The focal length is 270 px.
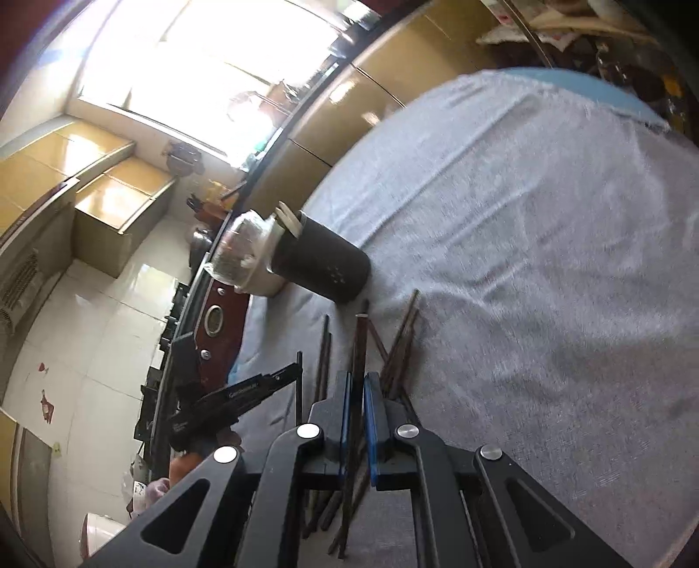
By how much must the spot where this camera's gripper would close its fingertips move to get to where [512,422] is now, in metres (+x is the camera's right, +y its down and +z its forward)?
(0.098, 0.035, 0.007)

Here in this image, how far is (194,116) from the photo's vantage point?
1.169 meters

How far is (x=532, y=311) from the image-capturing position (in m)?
0.153

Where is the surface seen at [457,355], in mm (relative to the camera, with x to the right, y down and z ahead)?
(78, 36, 190)

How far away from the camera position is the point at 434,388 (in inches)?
7.67

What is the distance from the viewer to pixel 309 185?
43.66 inches

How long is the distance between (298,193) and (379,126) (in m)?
0.695

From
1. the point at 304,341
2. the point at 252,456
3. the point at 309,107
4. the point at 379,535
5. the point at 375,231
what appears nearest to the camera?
the point at 252,456

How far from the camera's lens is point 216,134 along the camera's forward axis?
1.310 meters

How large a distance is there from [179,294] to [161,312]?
1.255 feet

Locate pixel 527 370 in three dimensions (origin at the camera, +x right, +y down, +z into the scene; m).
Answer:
(0.111, 0.040, 0.142)

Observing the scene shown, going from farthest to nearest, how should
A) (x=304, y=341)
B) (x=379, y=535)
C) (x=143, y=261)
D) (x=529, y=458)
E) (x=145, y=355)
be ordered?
(x=143, y=261), (x=145, y=355), (x=304, y=341), (x=379, y=535), (x=529, y=458)

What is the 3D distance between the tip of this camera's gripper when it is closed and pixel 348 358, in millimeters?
165

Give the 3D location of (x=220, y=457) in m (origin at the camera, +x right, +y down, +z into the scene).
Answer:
(-0.039, 0.044, 0.063)

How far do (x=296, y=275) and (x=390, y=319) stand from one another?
11.6 cm

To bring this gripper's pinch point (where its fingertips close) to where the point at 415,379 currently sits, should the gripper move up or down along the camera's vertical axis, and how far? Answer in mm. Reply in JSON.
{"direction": "down", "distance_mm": 22}

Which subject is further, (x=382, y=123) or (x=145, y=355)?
(x=145, y=355)

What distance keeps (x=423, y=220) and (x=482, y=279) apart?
114 mm

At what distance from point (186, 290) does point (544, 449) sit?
1186 mm

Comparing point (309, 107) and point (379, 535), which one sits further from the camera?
point (309, 107)

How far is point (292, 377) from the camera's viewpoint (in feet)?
1.038

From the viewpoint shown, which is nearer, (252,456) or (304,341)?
(252,456)

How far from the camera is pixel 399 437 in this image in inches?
3.05

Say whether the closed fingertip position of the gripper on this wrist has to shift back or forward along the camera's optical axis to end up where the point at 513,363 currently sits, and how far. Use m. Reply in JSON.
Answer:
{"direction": "forward", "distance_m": 0.023}

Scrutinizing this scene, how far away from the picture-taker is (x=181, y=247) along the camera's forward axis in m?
1.486

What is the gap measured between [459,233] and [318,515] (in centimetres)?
32.3

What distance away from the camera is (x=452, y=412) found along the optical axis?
0.174 m
